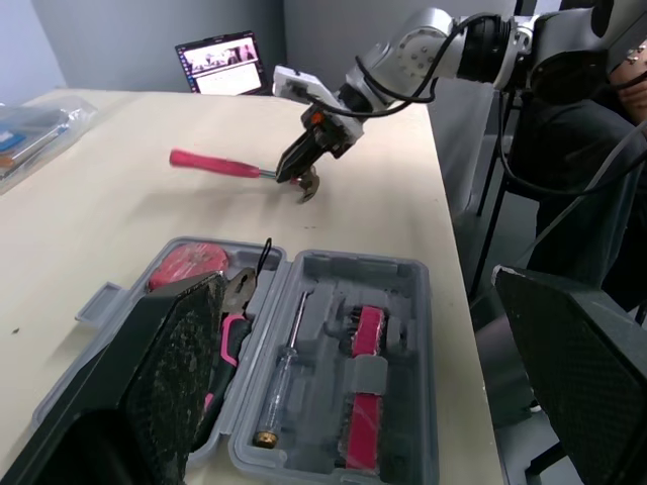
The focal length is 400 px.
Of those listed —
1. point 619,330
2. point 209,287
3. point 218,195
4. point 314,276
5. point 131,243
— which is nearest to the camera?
point 619,330

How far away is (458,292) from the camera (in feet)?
1.102

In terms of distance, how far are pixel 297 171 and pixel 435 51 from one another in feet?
0.625

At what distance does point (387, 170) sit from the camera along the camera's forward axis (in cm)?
51.2

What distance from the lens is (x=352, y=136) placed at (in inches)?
16.86

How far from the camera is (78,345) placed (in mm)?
296

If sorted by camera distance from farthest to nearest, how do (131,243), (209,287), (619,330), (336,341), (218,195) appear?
(218,195)
(131,243)
(336,341)
(209,287)
(619,330)

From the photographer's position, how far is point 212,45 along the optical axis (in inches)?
36.55

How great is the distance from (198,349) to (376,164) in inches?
18.52

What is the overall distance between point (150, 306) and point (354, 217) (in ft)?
1.194

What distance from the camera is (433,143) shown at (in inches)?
22.57

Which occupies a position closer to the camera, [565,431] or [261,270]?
[565,431]

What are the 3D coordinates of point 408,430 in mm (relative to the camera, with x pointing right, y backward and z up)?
(48, -232, -109)

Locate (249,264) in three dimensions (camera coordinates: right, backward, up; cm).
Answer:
(-7.0, -36.1, -1.8)

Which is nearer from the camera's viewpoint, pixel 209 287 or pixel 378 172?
pixel 209 287

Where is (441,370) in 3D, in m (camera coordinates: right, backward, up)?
(0.079, -0.275, -0.087)

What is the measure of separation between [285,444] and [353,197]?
0.953 feet

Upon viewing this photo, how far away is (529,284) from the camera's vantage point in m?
0.088

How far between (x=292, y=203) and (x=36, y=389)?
0.934 feet

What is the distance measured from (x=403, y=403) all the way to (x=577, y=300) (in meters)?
0.195

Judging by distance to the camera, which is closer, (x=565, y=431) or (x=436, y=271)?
(x=565, y=431)

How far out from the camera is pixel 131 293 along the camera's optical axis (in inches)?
12.68

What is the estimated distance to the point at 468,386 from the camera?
26.5cm
